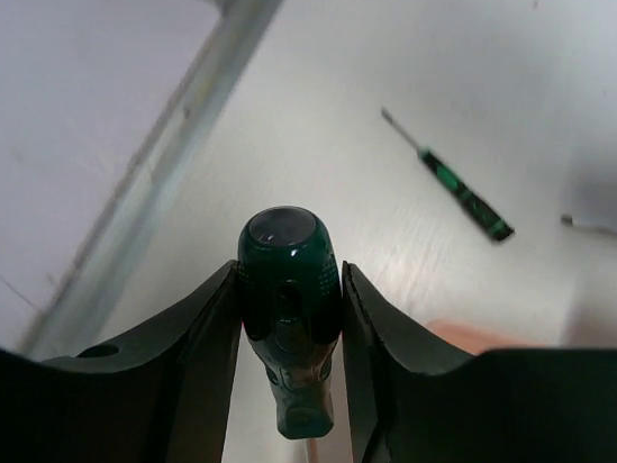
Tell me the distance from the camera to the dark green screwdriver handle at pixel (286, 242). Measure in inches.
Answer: 4.8 inches
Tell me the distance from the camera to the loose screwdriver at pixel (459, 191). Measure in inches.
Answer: 14.2 inches
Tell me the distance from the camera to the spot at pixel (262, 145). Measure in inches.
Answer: 14.5 inches
